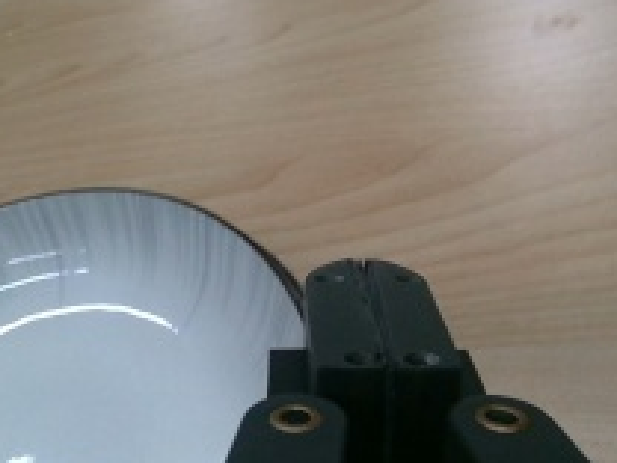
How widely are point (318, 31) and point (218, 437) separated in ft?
0.664

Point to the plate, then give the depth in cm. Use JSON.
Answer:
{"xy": [7, 366], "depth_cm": 19.6}

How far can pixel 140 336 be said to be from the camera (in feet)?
0.616

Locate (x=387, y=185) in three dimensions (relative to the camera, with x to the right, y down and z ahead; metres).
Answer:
(0.027, -0.016, 0.225)

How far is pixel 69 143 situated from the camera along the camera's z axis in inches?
11.82

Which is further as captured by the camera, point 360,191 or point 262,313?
point 360,191

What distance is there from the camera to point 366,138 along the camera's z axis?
0.802ft

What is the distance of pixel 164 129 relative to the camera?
286mm

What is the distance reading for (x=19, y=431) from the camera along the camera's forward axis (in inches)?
7.33

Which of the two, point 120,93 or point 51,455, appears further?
point 120,93

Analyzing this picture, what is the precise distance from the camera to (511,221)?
0.200 meters

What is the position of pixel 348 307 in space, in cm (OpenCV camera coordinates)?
(0.6, 1.1, 9.3)

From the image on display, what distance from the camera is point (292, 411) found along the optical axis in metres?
0.073

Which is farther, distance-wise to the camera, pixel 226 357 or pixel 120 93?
pixel 120 93

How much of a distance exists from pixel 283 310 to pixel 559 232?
0.090 m

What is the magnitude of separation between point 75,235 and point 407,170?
0.368ft

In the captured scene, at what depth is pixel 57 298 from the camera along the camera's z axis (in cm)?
19.9

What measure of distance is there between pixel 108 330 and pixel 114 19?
0.786 ft
